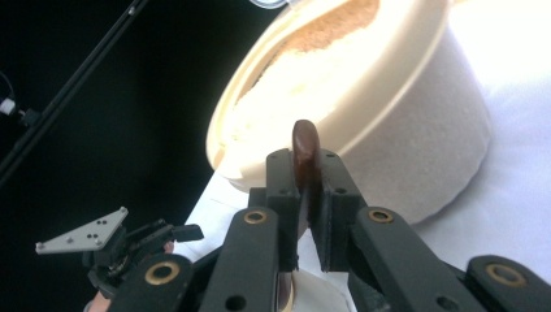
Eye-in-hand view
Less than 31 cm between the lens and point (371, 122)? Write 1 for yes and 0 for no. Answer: 1
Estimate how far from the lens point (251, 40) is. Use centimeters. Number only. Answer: 135.7
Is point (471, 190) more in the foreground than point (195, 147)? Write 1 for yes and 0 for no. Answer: 1
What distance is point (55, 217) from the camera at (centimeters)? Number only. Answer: 94.8
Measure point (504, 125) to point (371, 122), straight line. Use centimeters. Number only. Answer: 15.7
